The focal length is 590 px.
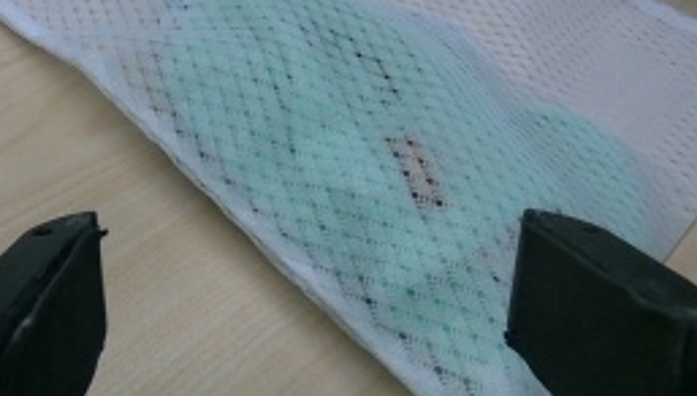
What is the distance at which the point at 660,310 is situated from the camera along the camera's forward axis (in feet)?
0.241

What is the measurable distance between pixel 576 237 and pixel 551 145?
0.166m

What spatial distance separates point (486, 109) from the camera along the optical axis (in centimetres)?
24.7

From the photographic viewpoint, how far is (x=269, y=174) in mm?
204

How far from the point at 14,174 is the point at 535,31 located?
0.830 feet

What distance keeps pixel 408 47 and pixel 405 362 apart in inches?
5.14

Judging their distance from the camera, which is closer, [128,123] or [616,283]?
[616,283]

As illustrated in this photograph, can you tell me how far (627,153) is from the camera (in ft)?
0.884

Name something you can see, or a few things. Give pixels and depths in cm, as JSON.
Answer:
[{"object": "green garment", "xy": [367, 150], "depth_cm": 21.2}, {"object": "bag", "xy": [446, 82], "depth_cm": 24.3}]

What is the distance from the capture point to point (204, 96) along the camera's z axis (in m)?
0.211

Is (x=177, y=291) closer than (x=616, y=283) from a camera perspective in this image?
No

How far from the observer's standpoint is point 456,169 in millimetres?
216

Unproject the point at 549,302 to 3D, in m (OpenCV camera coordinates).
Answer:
(0.030, 0.016, 0.093)

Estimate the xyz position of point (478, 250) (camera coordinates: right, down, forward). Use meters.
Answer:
(0.042, 0.017, 0.201)

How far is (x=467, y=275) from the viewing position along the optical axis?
0.645ft

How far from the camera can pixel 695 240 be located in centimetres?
25.1

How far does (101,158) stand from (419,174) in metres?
0.114

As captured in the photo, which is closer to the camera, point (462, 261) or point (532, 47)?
point (462, 261)
